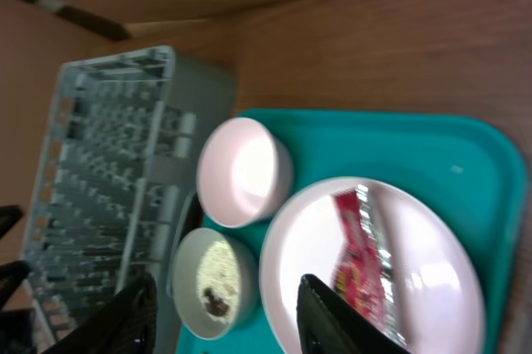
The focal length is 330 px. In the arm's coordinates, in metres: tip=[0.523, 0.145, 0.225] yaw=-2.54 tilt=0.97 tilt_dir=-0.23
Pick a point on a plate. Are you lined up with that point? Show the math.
Plate: pixel (441, 307)
Going straight down, the gripper lands at: (431, 264)
Offset right in the picture ≈ 0.002 m
Offset up in the picture ≈ -0.031 m
Picture right, in the arm's axes = (cos(yaw), sin(yaw)) = (cos(-2.54), sin(-2.54)) = (-0.824, -0.566)
Picture up, in the arm's axes = (-sin(yaw), cos(yaw)) = (0.566, -0.824)
Move = offset right × picture right + offset up × picture up = 0.002 × (-0.824, -0.566) + (-0.031) × (0.566, -0.824) = (-0.019, 0.024) m
Goal = tip + move = (0.523, 0.145) + (-0.019, 0.024) = (0.504, 0.169) m
Length of the move = √((-0.019)² + 0.024²) = 0.031 m
Lined up (within 0.02 m)? 0.031 ≥ 0.02, so no
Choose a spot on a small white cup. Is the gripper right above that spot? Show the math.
Small white cup: pixel (245, 168)
Going straight down, the gripper lands at: (431, 264)
Offset right in the picture ≈ -0.188 m
Offset up in the picture ≈ 0.107 m
Picture right, in the arm's axes = (cos(yaw), sin(yaw)) = (cos(-2.54), sin(-2.54)) = (-0.824, -0.566)
Picture up, in the arm's axes = (-sin(yaw), cos(yaw)) = (0.566, -0.824)
Move = offset right × picture right + offset up × picture up = -0.188 × (-0.824, -0.566) + 0.107 × (0.566, -0.824) = (0.215, 0.018) m
Goal = tip + move = (0.523, 0.145) + (0.215, 0.018) = (0.738, 0.163) m
Length of the move = √(0.215² + 0.018²) = 0.216 m
Lined up (within 0.02 m)? 0.216 ≥ 0.02, so no
